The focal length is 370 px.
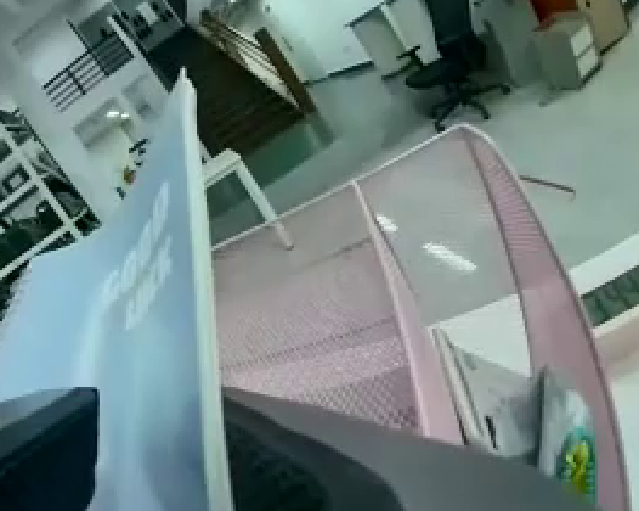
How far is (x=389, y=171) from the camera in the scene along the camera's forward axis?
290 millimetres

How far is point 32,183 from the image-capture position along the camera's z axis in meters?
2.012

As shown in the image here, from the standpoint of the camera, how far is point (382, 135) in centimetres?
332.8

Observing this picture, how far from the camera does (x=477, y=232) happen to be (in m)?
0.310

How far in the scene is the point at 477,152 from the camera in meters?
0.269

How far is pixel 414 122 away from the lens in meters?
3.202

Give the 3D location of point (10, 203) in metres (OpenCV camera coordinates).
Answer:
(-2.261, -0.356, 2.061)

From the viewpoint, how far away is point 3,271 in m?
2.190

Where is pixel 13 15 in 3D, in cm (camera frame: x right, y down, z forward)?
(-221.5, -193.2, 179.7)

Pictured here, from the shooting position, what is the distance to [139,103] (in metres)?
6.423

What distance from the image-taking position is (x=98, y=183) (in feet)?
8.352

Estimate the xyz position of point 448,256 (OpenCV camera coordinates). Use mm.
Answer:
(105, 2, 324)
